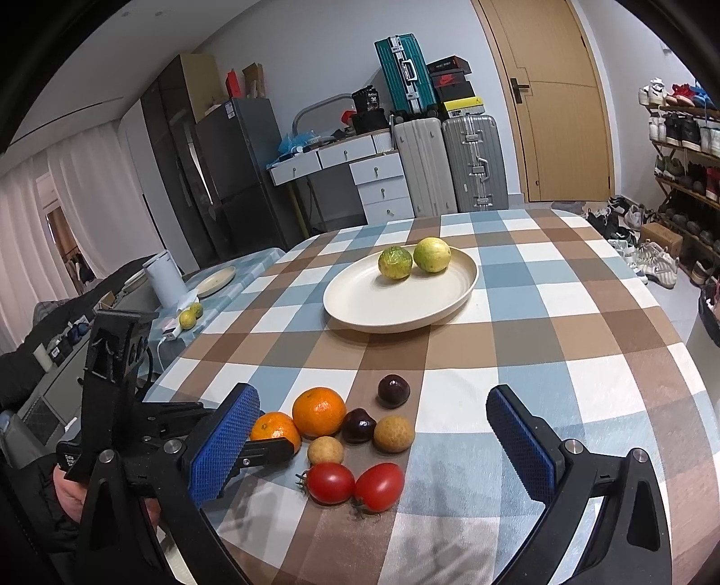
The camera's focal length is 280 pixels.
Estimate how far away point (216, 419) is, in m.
0.08
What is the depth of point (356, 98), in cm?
143.7
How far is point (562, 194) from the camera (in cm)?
177.2
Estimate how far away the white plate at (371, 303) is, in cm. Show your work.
Physical size ≈ 18.9 cm
Edge pixels: (323, 296), (473, 286)
Apparent size = √((473 − 323)² + (296 − 286)²) = 150 px
Distance from the camera = focal length × physical size ÷ apparent size = 280 × 18.9 ÷ 150 = 35.3 cm
